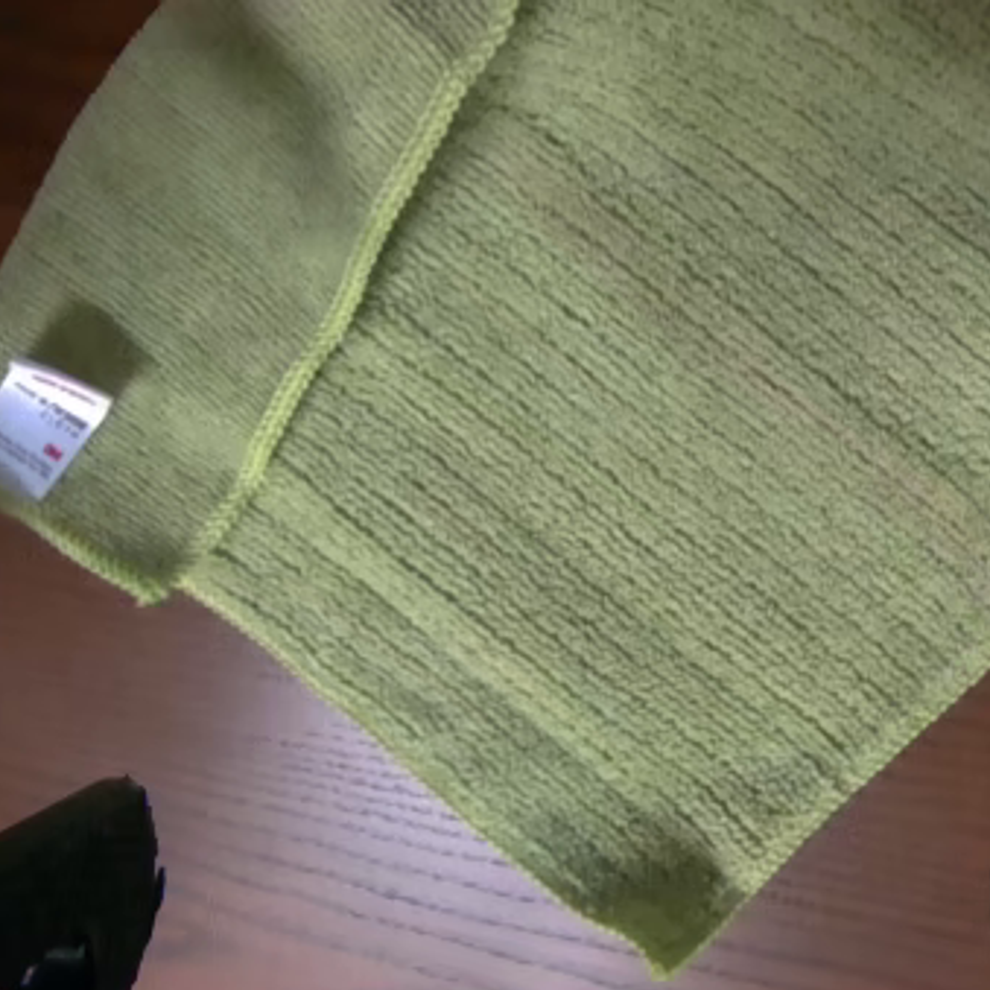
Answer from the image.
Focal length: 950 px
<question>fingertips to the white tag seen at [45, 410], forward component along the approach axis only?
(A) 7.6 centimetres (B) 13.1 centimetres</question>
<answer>(B) 13.1 centimetres</answer>
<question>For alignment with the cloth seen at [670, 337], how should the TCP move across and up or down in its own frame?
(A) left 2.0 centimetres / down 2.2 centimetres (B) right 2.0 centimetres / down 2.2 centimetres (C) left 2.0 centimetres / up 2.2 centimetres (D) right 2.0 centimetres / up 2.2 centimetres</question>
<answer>(D) right 2.0 centimetres / up 2.2 centimetres</answer>
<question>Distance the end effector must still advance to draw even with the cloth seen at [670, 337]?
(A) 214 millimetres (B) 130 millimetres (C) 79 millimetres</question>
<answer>(B) 130 millimetres</answer>
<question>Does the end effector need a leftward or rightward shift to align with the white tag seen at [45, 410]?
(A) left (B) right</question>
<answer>(A) left</answer>
